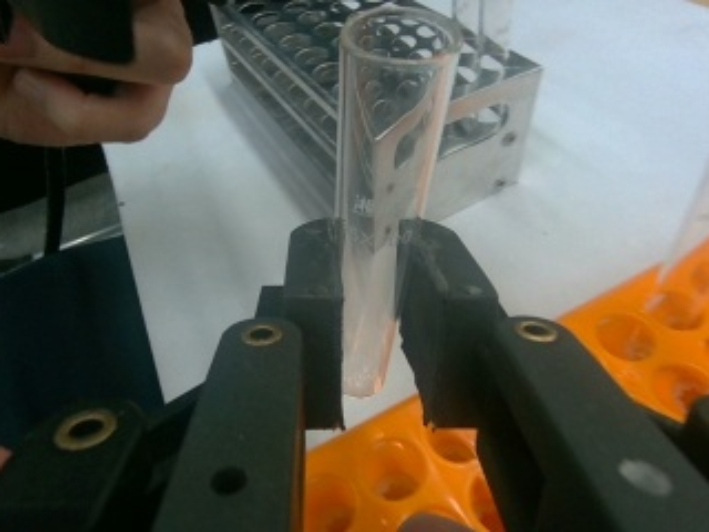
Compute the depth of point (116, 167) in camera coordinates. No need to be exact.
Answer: Depth: 35 centimeters.
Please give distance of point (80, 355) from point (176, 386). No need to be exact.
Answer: 11 centimeters or so.
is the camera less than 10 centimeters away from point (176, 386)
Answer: No
